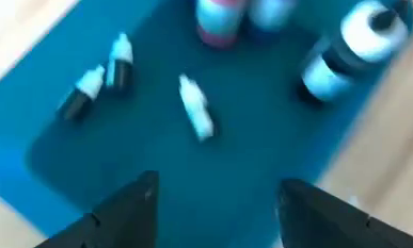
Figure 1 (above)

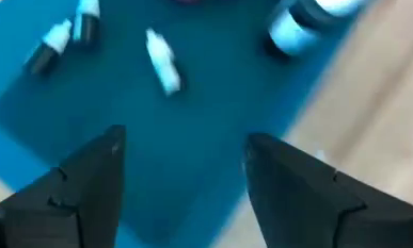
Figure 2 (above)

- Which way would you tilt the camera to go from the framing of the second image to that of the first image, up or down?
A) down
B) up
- B)
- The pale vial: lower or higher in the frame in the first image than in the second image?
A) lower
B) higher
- A)
